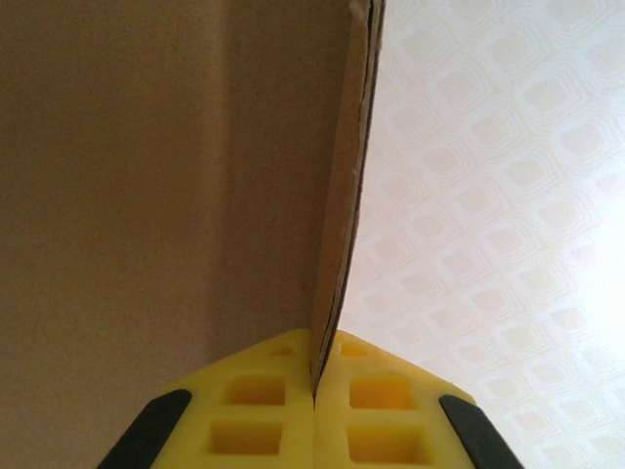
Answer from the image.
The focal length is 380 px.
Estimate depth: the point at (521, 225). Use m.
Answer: 0.345 m from the camera.
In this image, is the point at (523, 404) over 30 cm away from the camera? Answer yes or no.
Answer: yes
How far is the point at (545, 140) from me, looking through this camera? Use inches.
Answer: It's 12.6 in away.
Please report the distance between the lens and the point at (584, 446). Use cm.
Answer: Depth: 39.0 cm.
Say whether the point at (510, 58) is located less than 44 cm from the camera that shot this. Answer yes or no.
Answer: yes
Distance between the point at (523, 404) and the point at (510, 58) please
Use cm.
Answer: Just about 34.0 cm.
